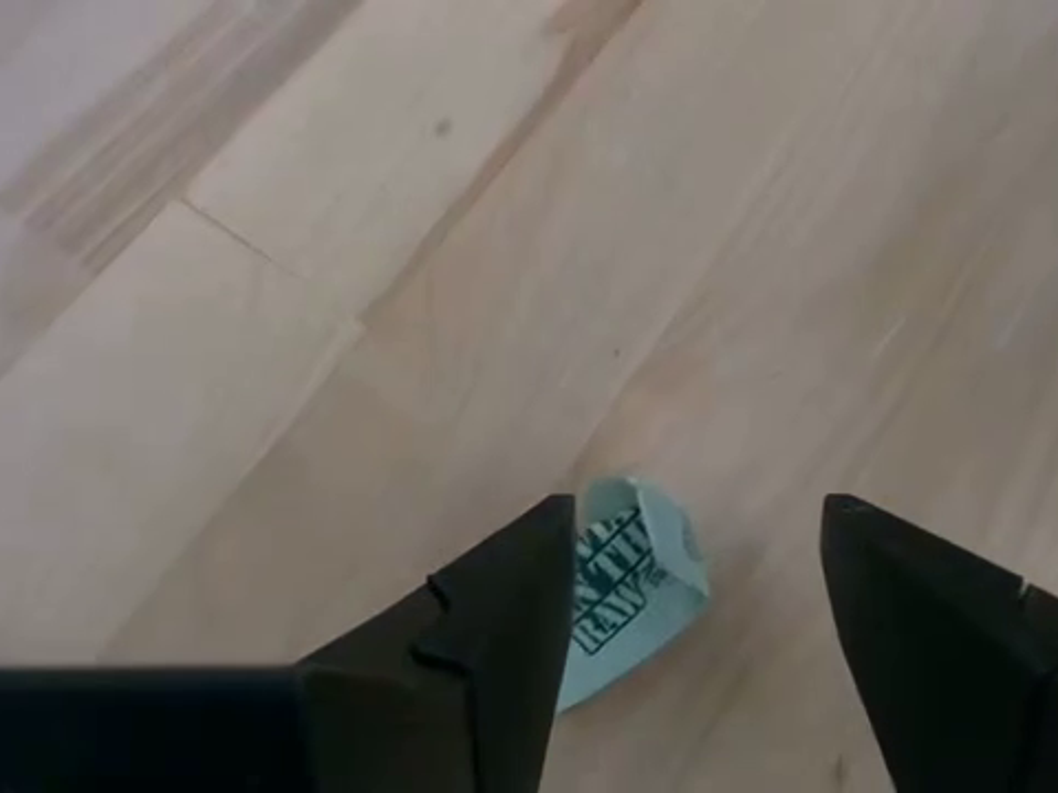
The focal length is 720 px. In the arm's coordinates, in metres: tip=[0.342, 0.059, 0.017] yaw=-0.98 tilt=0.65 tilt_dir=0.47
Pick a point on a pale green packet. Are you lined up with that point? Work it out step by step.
Pale green packet: at (629, 578)
Where the gripper would land, going straight down: (677, 536)
Gap right in the picture ≈ -0.009 m
Gap up in the picture ≈ -0.007 m
Picture right, in the arm's axes = (cos(yaw), sin(yaw)) = (cos(-0.98), sin(-0.98)) = (0.557, -0.830)
Picture up, in the arm's axes = (-sin(yaw), cos(yaw)) = (0.830, 0.557)
Move = gap right × picture right + gap up × picture up = -0.009 × (0.557, -0.830) + (-0.007) × (0.830, 0.557) = (-0.011, 0.004) m
Goal = tip + move = (0.342, 0.059) + (-0.011, 0.004) = (0.331, 0.063) m
Distance to move = √((-0.011)² + 0.004²) = 0.012 m
Lined up (within 0.02 m)? 0.012 < 0.02, so yes
